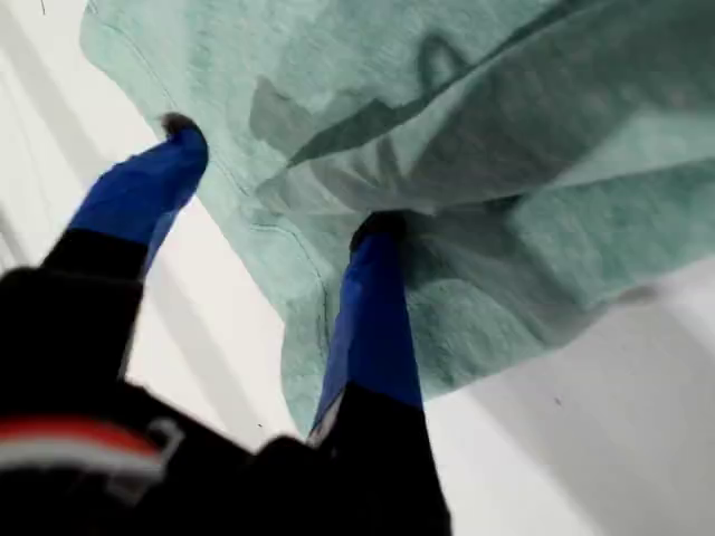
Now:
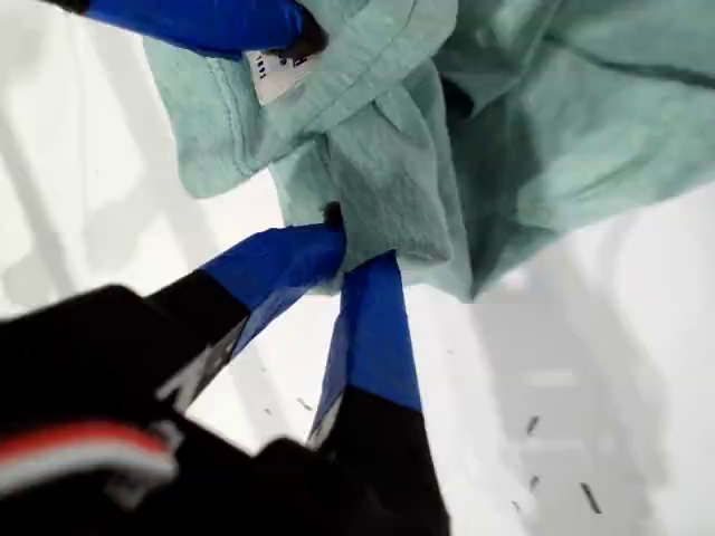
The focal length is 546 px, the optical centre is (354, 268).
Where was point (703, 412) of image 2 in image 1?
out of view
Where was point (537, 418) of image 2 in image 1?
out of view
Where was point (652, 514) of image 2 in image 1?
out of view
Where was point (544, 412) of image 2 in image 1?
out of view
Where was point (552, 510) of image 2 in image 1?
out of view
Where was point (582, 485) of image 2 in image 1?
out of view
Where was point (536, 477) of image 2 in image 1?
out of view
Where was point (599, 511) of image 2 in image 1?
out of view
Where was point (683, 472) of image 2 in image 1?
out of view
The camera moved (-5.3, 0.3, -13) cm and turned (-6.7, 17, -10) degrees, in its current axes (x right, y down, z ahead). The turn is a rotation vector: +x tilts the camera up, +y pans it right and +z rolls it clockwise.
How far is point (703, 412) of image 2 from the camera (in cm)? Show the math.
Same point in image 1: out of view, so can't triangulate
Estimated depth: about 24.0 cm
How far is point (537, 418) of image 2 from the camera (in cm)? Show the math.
Same point in image 1: out of view, so can't triangulate
Estimated depth: about 28.1 cm
